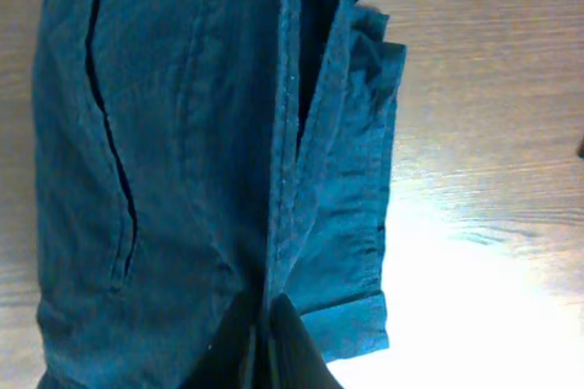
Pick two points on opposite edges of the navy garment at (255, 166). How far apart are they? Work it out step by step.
True span ≈ 28.3 cm
Edge pixels: (36, 166), (389, 166)
Apparent span = 389 - 36 = 353 px
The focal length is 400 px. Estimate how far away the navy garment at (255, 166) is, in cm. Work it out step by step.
Distance = focal length * true span / apparent span = 400 * 28.3 / 353 = 32.1 cm
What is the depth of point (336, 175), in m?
0.336
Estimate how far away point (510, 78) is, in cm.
35.4
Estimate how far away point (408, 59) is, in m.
0.337
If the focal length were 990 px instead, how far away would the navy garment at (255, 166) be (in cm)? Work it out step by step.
Distance = focal length * true span / apparent span = 990 * 28.3 / 353 = 79.4 cm
